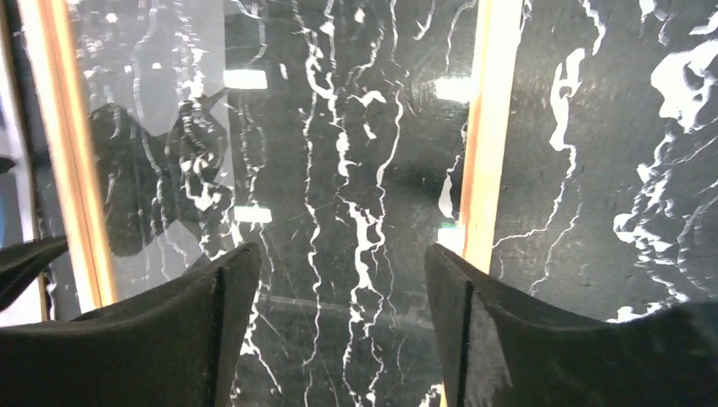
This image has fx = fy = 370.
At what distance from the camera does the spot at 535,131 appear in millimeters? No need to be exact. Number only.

205

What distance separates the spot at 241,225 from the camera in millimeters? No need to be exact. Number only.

276

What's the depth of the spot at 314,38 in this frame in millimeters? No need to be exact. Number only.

227

